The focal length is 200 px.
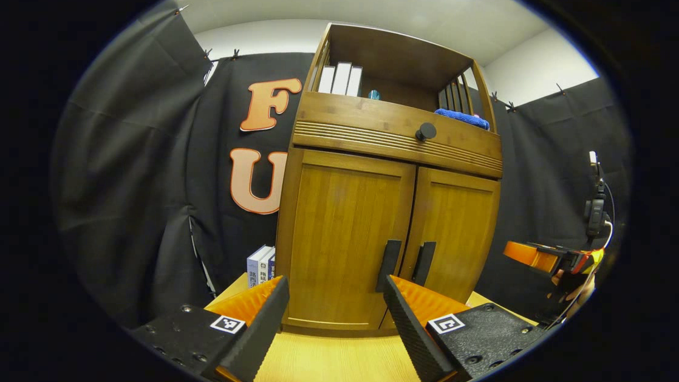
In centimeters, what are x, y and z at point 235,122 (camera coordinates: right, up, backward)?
(-49.3, 36.4, -76.9)

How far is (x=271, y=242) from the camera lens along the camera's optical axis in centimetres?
84.0

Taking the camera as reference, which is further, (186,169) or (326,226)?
(186,169)

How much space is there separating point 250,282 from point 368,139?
0.57m

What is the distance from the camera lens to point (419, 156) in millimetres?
393

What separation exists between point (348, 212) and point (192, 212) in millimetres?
811

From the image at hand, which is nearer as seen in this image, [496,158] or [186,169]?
[496,158]

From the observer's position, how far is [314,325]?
0.40 m

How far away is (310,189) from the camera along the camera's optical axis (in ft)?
1.26

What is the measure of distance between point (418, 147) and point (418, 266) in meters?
0.30

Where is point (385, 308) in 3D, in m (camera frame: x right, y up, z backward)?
(0.118, -0.341, -0.402)

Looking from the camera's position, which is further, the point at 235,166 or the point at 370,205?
the point at 235,166

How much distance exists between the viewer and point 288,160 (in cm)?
38.1

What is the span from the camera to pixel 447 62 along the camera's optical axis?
0.53 metres

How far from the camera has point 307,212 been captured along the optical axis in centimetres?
38.5

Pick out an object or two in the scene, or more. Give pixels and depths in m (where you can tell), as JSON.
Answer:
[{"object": "table", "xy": [339, 367]}, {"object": "cabinet", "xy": [388, 139], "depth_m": 0.393}]

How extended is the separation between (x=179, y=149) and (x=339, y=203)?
32.06 inches

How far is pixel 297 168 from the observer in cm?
38.1
